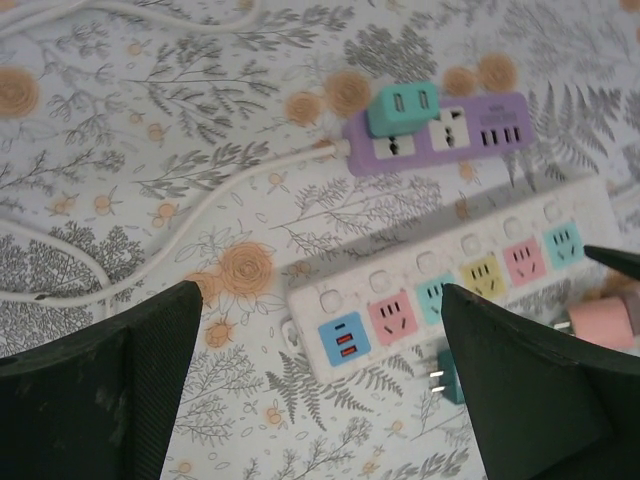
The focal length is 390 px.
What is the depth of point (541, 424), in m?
0.080
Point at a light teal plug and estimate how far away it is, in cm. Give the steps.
Location: (401, 110)
Endpoints: (367, 113), (438, 105)
Size in pixels = √((438 − 367)² + (113 − 105)²) = 71 px
Real size ≈ 5.0 cm
Depth = focal length × real size / size in pixels = 390 × 5.0 / 71 = 27.5 cm
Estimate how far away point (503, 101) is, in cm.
33.0
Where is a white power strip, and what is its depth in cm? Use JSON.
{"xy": [363, 314], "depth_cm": 30.5}
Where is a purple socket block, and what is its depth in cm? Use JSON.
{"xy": [485, 125], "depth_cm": 32.7}
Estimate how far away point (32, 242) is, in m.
0.292
